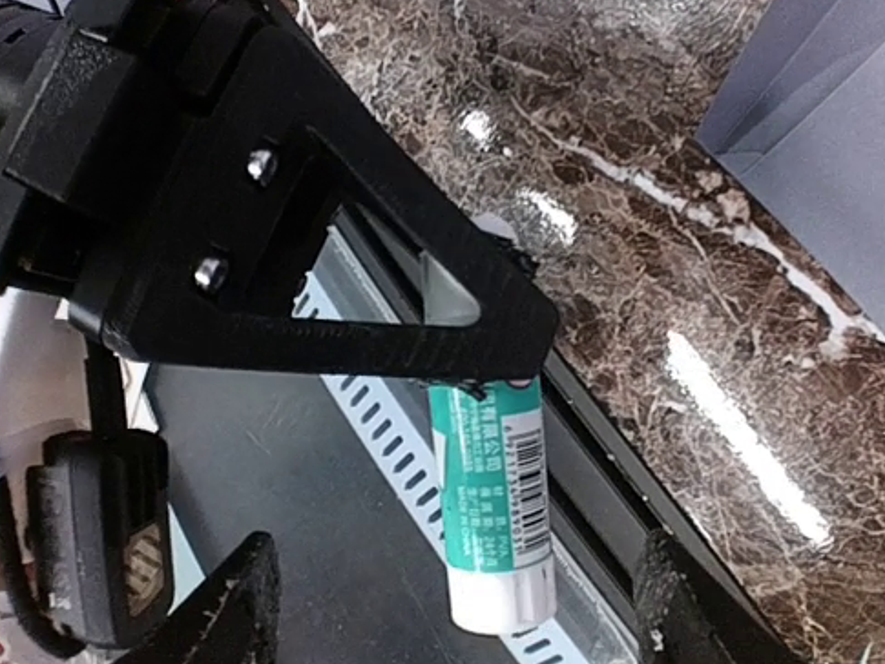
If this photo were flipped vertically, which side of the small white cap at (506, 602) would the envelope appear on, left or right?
right
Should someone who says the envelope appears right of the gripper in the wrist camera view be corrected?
no
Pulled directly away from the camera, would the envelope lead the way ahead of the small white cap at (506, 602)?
yes
